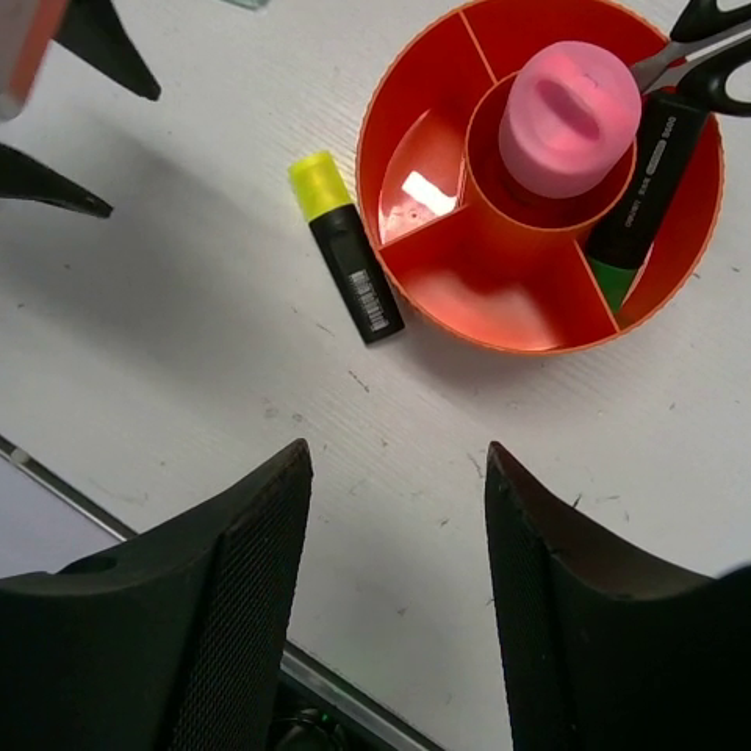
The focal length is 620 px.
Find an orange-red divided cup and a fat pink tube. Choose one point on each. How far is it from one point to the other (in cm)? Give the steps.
Orange-red divided cup: pixel (504, 285), depth ≈ 31.7 cm
Fat pink tube: pixel (571, 118), depth ≈ 18.7 cm
Difference across the image ≈ 3.1 cm
Depth difference = 31.7 - 18.7 = 13.0 cm
Straight-line distance = sqrt(difference across the image^2 + depth difference^2) = sqrt(3.1^2 + 13.0^2) = 13.4 cm
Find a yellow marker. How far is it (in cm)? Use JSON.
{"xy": [346, 271], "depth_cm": 33.1}
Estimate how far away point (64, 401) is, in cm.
35.1
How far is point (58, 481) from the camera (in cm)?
35.3
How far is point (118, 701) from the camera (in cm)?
6.0
